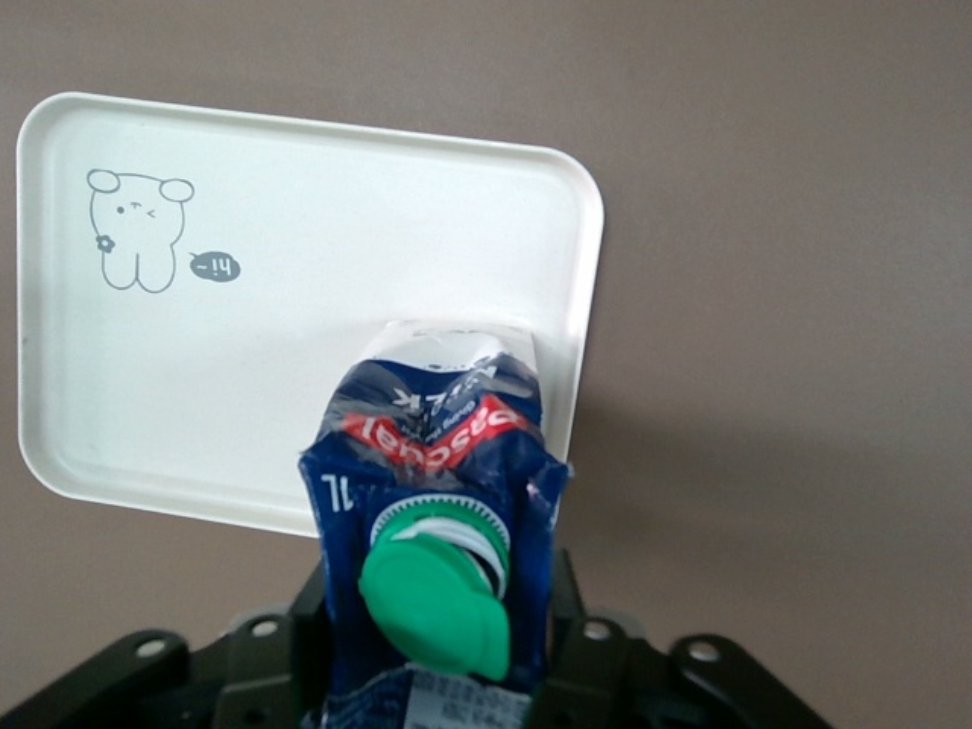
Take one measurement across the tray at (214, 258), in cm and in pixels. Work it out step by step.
True size ≈ 22.4 cm
Opposite edges: (270, 529), (317, 121)
Size in the image = sqrt((317 - 270)^2 + (529 - 121)^2) = 411 px
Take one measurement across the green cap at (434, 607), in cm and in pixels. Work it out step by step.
True size ≈ 3.5 cm
Opposite edges: (409, 509), (452, 672)
Size in the image = sqrt((452 - 409)^2 + (672 - 509)^2) = 169 px
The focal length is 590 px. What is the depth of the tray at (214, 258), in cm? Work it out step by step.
Distance = focal length * true size / size in the image = 590 * 22.4 / 411 = 32.2 cm
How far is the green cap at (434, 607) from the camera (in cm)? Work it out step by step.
Distance = focal length * true size / size in the image = 590 * 3.5 / 169 = 12.2 cm
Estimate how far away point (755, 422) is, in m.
0.31
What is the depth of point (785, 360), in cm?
30.5
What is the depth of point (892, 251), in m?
0.29
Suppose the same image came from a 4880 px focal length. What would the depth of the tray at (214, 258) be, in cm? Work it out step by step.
Distance = focal length * true size / size in the image = 4880 * 22.4 / 411 = 266.0 cm
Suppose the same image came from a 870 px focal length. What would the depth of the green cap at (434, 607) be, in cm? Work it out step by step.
Distance = focal length * true size / size in the image = 870 * 3.5 / 169 = 18.0 cm
